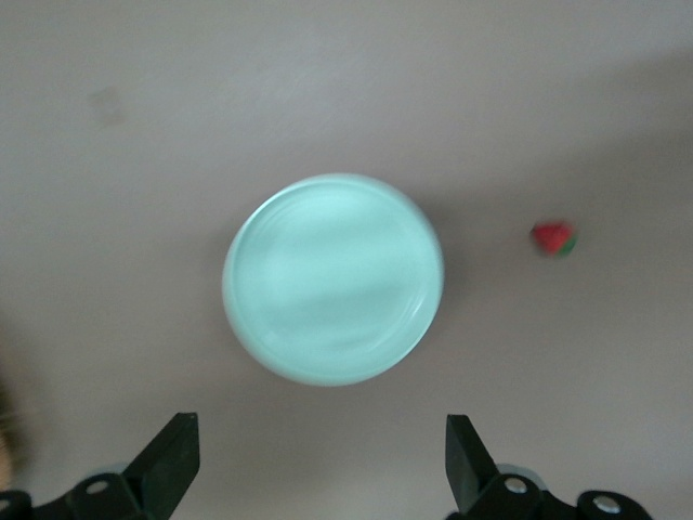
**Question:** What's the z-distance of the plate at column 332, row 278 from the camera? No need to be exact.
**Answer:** approximately 406 mm

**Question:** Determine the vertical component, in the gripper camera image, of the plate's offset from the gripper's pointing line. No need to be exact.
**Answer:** 27 mm up

